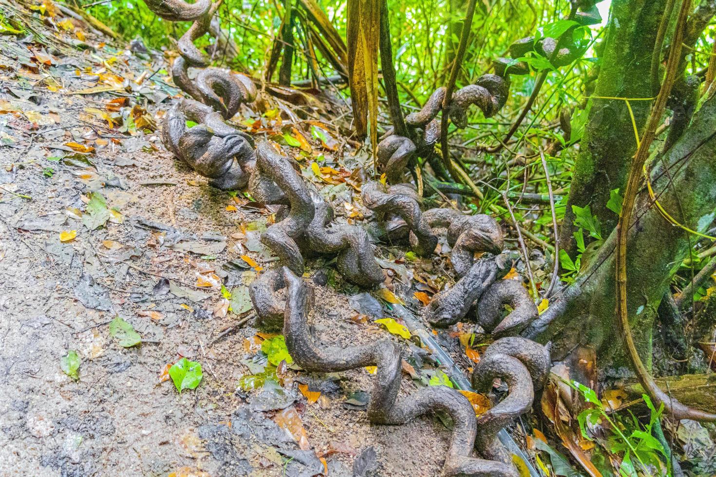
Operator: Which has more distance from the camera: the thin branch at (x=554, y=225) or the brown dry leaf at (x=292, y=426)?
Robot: The thin branch.
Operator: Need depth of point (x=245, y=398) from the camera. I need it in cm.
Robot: Approx. 123.1cm.
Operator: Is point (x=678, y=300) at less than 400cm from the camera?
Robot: Yes.
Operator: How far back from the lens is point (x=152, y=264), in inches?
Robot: Approx. 58.3in.
